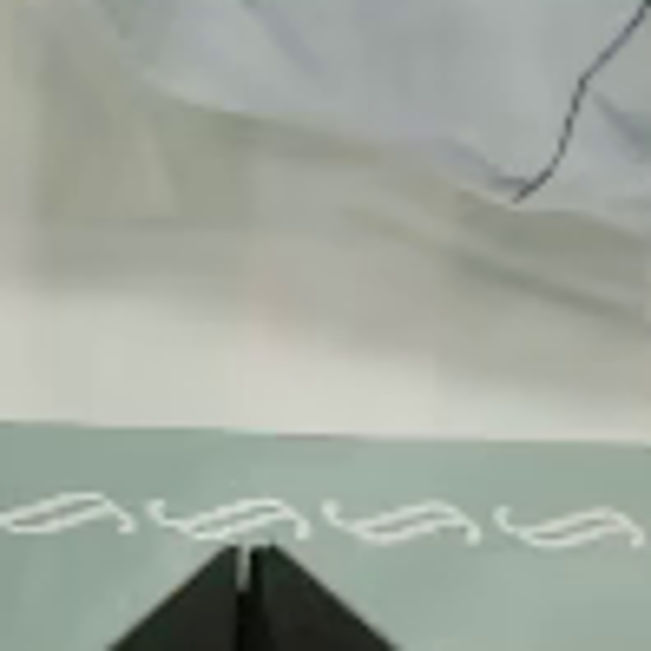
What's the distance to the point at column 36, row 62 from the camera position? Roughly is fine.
Estimated at 11 in.
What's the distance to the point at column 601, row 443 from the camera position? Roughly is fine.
Estimated at 13 in.
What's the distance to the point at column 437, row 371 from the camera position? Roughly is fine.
Estimated at 12 in.
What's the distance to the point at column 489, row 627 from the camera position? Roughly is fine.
Estimated at 13 in.
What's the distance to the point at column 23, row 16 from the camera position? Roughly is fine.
Estimated at 11 in.
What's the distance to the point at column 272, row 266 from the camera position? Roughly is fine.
Estimated at 12 in.
